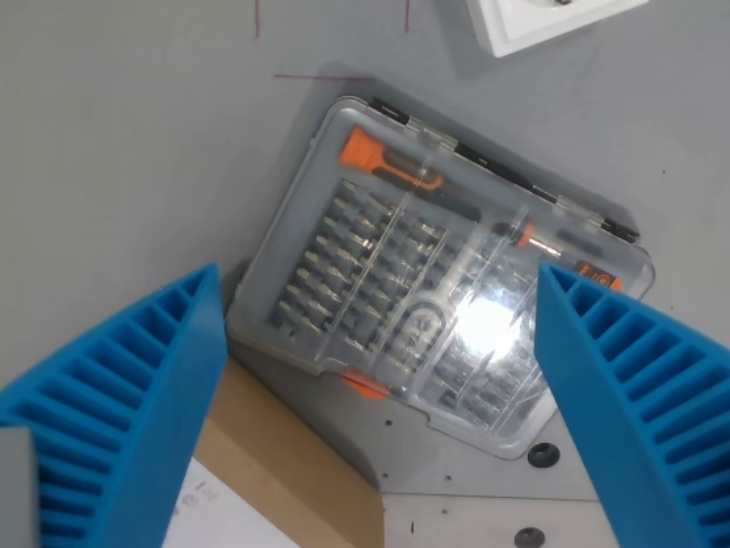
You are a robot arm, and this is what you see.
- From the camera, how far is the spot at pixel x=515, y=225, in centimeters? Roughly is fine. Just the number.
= 37
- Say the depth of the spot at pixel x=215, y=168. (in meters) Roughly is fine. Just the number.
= 0.38
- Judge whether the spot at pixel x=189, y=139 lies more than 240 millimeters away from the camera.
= Yes.
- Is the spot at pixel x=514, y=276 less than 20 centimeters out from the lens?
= No.
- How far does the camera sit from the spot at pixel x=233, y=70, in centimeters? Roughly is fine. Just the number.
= 36
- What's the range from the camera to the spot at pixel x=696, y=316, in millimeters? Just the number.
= 410
